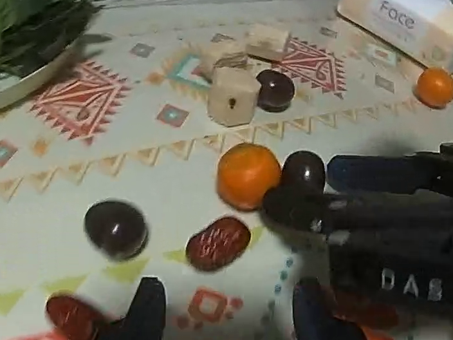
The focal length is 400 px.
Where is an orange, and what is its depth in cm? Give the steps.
Position in the image: (249, 169)
Opposite edges: (225, 201), (267, 148)
Apparent size = sqrt((267 - 225)**2 + (201 - 148)**2) = 68 px
Physical size ~ 3.3 cm
Depth = focal length * physical size / apparent size = 400 * 3.3 / 68 = 19.4 cm
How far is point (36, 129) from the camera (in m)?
0.231
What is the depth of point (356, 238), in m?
0.116
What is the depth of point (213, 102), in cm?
24.5
